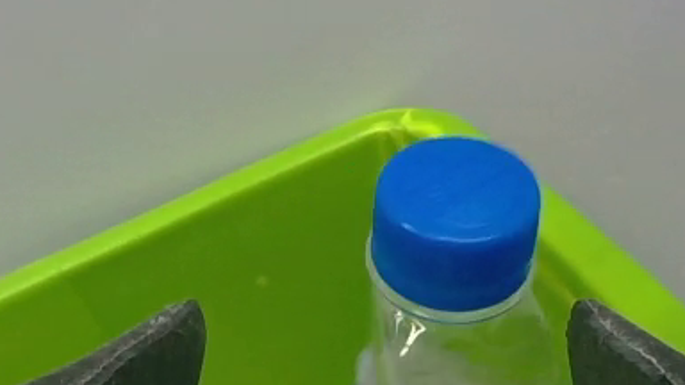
- With respect to the gripper, is the bin located at [264, 245] located on the left or on the right?
- Left
- How far does the hand need to go straight ahead to be even with the bin located at [264, 245]? [m]
- 0.126 m
